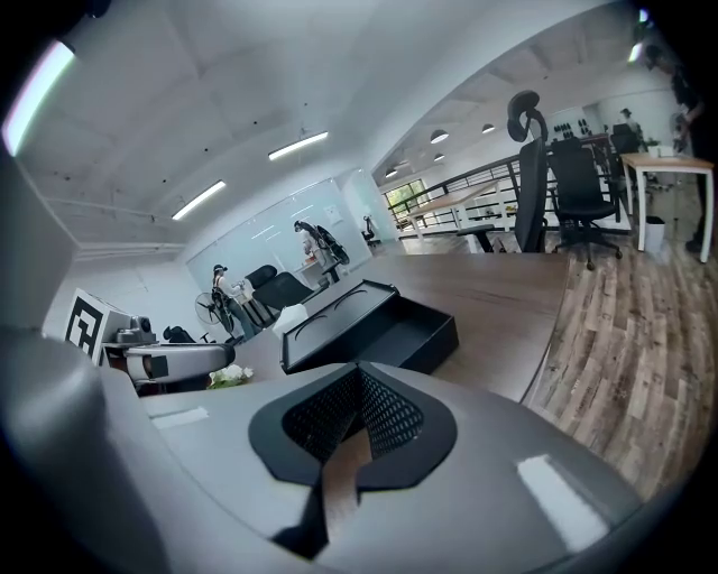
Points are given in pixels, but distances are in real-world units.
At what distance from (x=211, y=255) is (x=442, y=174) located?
6.17 meters

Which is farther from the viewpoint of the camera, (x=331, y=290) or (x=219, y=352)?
(x=331, y=290)

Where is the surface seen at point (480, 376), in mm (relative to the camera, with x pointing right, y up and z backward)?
(144, -114, -160)

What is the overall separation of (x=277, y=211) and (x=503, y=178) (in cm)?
430.0

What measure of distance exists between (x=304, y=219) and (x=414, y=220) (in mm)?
2610

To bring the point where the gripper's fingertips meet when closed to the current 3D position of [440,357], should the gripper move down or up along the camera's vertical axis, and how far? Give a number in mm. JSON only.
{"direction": "down", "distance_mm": 49}

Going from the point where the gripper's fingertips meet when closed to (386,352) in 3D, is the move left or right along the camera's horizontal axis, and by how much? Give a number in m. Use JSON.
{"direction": "right", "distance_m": 0.053}

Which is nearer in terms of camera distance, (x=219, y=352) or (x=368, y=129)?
(x=219, y=352)

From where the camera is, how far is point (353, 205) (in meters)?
4.69

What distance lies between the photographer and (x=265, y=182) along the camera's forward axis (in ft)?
10.97

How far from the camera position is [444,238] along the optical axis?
303.1cm

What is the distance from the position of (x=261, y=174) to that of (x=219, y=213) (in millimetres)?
1346

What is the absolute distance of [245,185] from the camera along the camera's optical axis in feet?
10.39

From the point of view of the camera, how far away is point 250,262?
350.9 cm

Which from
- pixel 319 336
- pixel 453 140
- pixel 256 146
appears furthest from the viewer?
pixel 453 140

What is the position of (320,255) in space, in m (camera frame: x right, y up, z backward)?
(-0.683, 0.443, -2.881)

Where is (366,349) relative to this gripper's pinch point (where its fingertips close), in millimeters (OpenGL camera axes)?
(19, -74, -193)

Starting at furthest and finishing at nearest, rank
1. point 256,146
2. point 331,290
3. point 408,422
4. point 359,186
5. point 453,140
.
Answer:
point 359,186 → point 453,140 → point 256,146 → point 331,290 → point 408,422

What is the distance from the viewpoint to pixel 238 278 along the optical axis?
11.328 feet

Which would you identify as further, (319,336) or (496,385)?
(319,336)

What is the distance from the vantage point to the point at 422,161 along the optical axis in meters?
3.97

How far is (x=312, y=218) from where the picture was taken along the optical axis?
3.83 meters

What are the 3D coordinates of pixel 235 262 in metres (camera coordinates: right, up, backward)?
(-2.886, 0.406, -3.400)

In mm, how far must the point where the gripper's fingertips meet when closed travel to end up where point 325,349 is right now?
177

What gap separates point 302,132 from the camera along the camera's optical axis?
2.86 metres

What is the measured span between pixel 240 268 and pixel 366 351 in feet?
13.84

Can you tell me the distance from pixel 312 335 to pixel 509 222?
2.85m
